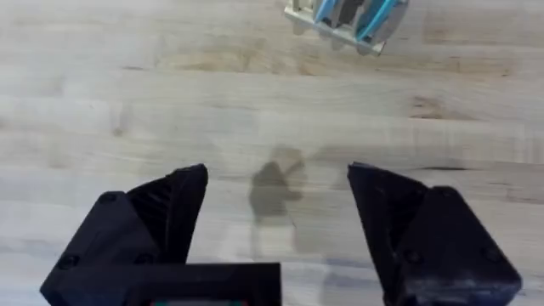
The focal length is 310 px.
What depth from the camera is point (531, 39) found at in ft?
1.202

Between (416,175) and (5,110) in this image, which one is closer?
(416,175)

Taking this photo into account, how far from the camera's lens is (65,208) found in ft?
1.311

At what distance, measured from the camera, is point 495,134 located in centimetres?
36.2

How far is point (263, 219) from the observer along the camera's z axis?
1.237ft

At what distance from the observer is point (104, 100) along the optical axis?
15.97 inches

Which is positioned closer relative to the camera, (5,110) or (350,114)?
(350,114)

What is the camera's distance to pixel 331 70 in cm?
38.4

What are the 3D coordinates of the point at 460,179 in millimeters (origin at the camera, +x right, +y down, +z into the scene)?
(215, 36, 361)

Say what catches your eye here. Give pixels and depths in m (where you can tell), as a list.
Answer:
- rack (345, 19): 0.374 m
- teal plates (366, 13)

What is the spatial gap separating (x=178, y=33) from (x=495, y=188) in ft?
1.408

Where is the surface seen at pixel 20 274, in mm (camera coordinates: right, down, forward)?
(-327, 163, 399)

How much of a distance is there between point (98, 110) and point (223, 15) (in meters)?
0.205

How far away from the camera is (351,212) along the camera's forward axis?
1.208 ft

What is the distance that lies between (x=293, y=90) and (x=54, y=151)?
12.65 inches

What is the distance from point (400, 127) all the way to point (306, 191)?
0.446 ft

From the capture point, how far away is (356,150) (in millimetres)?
373

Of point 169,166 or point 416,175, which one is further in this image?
point 169,166
